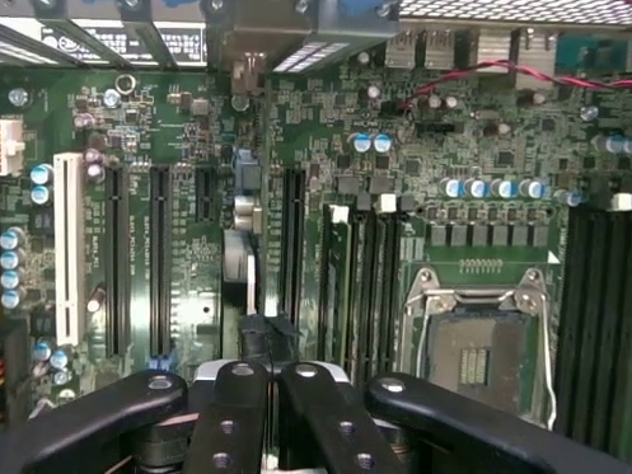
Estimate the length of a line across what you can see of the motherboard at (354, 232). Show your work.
Real size: about 27.4 cm
Endpoints: (0, 217), (566, 241)
Apparent size = sqrt((566 - 0)^2 + (241 - 217)^2) = 567 px
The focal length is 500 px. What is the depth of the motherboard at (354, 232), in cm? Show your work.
Depth = focal length * real size / apparent size = 500 * 27.4 / 567 = 24.2 cm
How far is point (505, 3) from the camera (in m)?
0.17
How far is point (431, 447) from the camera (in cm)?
9.3
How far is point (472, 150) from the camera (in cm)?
24.0
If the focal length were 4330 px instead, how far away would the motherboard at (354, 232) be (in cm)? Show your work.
Depth = focal length * real size / apparent size = 4330 * 27.4 / 567 = 209.2 cm
